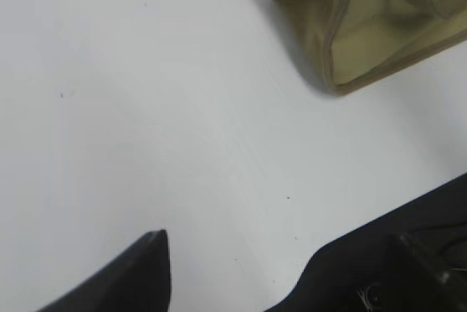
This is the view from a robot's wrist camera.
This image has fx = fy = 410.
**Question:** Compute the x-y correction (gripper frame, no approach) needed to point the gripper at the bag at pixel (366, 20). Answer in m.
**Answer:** 0.08 m to the right / 0.05 m up

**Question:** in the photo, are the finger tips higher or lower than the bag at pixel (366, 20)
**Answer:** lower

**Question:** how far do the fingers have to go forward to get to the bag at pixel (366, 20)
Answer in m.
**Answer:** 0.26 m

